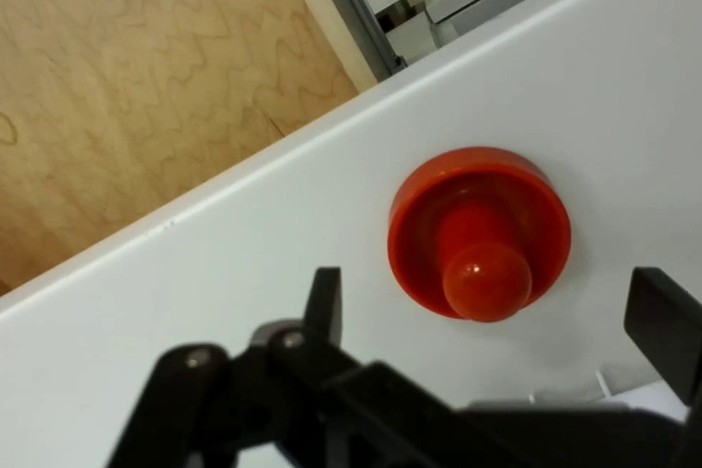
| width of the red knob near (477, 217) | 74 mm |
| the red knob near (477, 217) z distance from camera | 208 mm |
